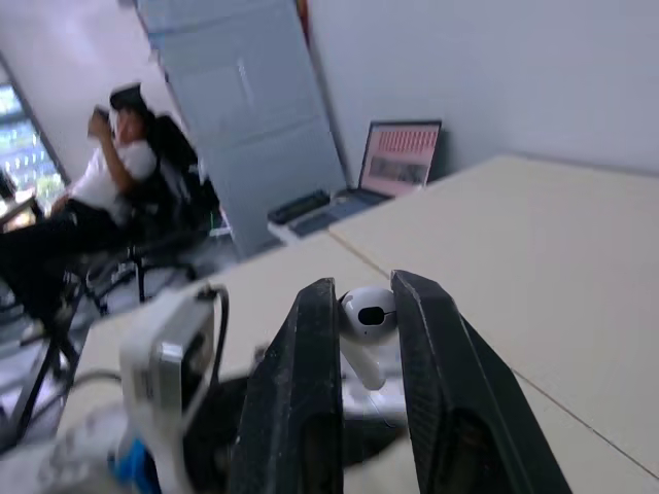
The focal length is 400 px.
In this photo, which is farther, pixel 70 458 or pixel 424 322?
pixel 70 458

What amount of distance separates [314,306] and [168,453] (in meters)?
0.149

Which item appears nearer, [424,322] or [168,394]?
[424,322]

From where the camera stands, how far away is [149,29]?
113.7 cm

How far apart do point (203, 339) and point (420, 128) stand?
0.883 meters

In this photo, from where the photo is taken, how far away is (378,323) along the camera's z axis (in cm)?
9.5

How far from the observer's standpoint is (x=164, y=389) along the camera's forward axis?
6.51 inches

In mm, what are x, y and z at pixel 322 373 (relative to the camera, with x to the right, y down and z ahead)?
(-1, 20, 64)

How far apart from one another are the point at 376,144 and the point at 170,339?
3.284 feet

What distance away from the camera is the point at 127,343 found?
0.547 ft

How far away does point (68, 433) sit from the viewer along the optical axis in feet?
0.775

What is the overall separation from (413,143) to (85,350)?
791 mm

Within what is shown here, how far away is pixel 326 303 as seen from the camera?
0.262 ft

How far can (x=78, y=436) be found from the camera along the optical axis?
0.751 feet

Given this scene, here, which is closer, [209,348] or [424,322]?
[424,322]

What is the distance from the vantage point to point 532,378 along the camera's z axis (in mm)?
327

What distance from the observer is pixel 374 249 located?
0.613m

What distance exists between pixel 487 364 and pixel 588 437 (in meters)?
0.278

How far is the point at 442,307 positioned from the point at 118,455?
0.210 metres

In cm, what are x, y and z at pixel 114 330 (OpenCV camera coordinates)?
(-32.2, 12.2, 59.4)

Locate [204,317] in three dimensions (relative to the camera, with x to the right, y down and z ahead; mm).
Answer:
(-59, 32, 185)
